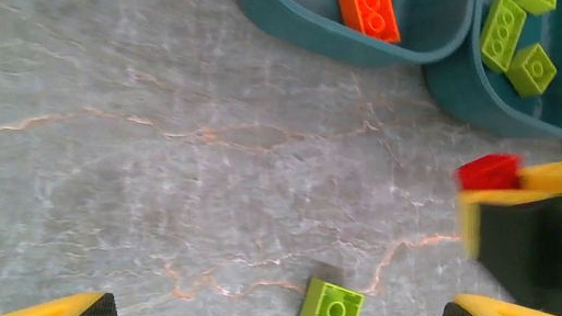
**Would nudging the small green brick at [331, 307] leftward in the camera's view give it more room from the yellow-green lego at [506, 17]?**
yes

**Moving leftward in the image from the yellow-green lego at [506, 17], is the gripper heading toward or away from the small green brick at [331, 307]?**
toward

